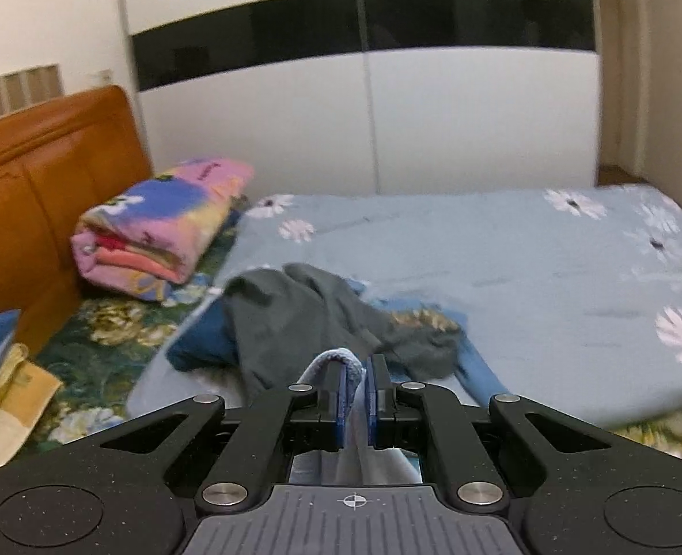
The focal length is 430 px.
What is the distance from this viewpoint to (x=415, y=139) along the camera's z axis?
1758 mm

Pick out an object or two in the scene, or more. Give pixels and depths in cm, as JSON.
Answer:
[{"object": "white wardrobe", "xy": [359, 47], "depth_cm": 158.9}, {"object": "pink rolled blanket", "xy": [163, 225], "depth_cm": 117.2}, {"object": "wooden headboard", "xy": [2, 197], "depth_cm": 89.9}, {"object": "pale blue daisy quilt", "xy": [561, 277], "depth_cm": 92.6}]

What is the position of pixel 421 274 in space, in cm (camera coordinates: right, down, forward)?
(20.0, -0.8, 105.5)

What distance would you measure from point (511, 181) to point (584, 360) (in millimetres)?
1295

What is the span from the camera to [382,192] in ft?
6.209

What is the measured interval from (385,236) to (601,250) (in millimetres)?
630

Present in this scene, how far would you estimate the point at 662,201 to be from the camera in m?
1.245

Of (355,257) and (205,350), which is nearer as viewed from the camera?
(205,350)

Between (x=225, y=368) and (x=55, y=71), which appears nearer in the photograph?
(x=225, y=368)

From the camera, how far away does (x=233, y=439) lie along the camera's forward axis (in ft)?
0.244

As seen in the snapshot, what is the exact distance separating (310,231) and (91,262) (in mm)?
705

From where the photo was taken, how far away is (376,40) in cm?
157.1

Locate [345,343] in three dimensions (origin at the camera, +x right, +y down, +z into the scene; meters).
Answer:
(0.008, 0.106, 0.688)

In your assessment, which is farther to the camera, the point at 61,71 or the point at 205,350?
the point at 61,71

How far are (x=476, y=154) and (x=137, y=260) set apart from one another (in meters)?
1.411

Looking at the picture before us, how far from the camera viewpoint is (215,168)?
5.182 feet

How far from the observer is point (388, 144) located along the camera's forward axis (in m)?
1.785

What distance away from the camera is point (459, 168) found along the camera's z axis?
5.889 ft
